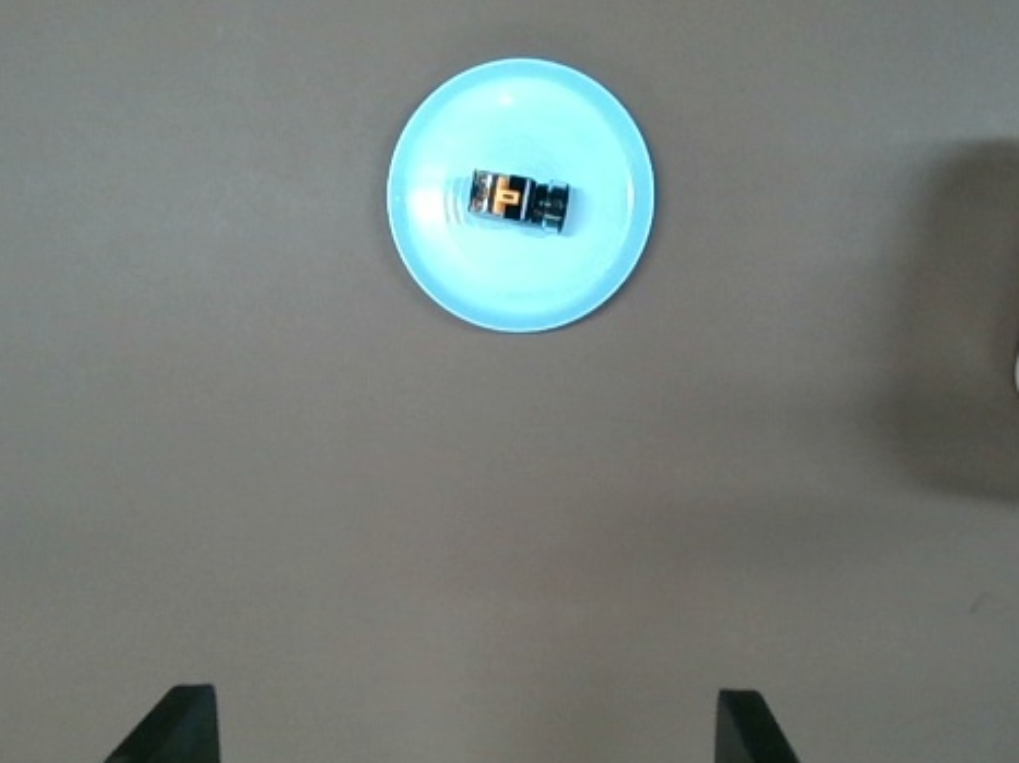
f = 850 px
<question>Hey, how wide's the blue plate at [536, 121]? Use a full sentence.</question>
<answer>Edge to edge, the blue plate at [536, 121] spans 0.184 m.</answer>
